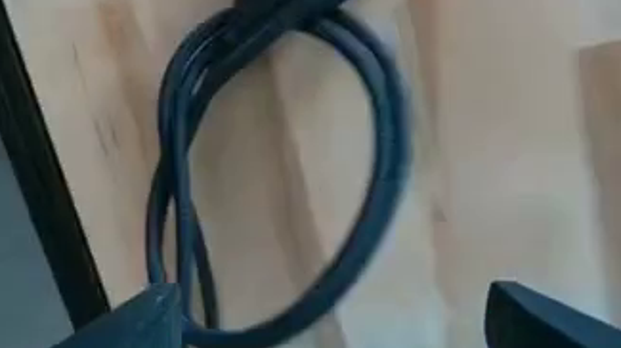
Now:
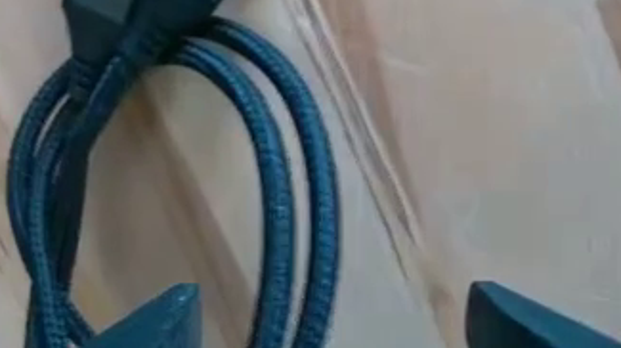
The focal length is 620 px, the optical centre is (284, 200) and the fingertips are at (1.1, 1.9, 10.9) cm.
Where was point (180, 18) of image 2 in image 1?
[321, 5]
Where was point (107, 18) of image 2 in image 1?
out of view
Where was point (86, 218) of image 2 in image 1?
[202, 123]
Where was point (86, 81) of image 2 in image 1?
[239, 30]
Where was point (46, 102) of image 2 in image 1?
[201, 37]
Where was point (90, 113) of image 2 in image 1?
[241, 54]
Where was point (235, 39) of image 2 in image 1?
[355, 27]
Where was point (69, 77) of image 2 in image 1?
[224, 24]
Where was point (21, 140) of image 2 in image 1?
[177, 60]
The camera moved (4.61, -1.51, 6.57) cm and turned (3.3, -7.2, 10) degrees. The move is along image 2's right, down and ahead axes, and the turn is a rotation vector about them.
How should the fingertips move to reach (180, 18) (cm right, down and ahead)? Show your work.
In image 1: (321, 5)
Lens distortion: small
Corrected for the turn = (321, 5) rotated by (-3.3, 7.2, -10) degrees = (367, 31)
Disparity in x = 367 - 180 = 187 px
Pixels from centre = 367 - 284 = 83 px
Depth = (focal length · move right - pixels from centre · move ahead) / disparity = (620 · 4.61 - 83 · 6.57) / 187 = (2858.2 - 545.31) / 187 = 2312.89 / 187 = 12.4 cm
Right of the camera = (x - centre x) · depth / focal length = (180 - 284) · 12.4 / 620 = -2.1 cm
Down from the camera = (y - centre y) · depth / focal length = (18 - 200) · 12.4 / 620 = -3.6 cm
Offset = (right, down, depth) - fingertips = (-2.1, -3.6, 12.4) - (1.1, 1.9, 10.9) = (-3.2, -5.5, 1.5) cm
Between the fingers? no
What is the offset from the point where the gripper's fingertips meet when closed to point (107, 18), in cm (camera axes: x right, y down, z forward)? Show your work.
In image 1: out of view, so can't triangulate
Depth ≈ 12.5 cm
Right of the camera = (x - centre x) · depth / focal length = (107 - 284) · 12.5 / 620 = -3.6 cm
Down from the camera = (y - centre y) · depth / focal length = (18 - 200) · 12.5 / 620 = -3.7 cm
Offset = (right, down, depth) - fingertips = (-3.6, -3.7, 12.5) - (1.1, 1.9, 10.9) = (-4.7, -5.6, 1.6) cm
Between the fingers? no
